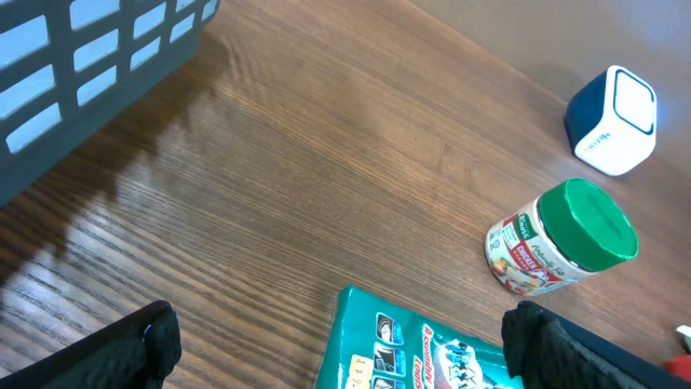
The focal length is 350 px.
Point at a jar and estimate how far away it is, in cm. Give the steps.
Pixel: (567, 237)
Edge pixels: (539, 196), (575, 280)
Size in the image = √((575 − 539)² + (280 − 196)²) = 91 px
Real size ≈ 6.4 cm
Depth = focal length × real size ÷ size in the image = 350 × 6.4 ÷ 91 = 24.6 cm
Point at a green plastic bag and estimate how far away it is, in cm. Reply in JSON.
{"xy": [394, 350], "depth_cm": 19.9}
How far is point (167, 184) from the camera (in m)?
0.219
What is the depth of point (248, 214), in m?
0.231
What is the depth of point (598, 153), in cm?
46.4
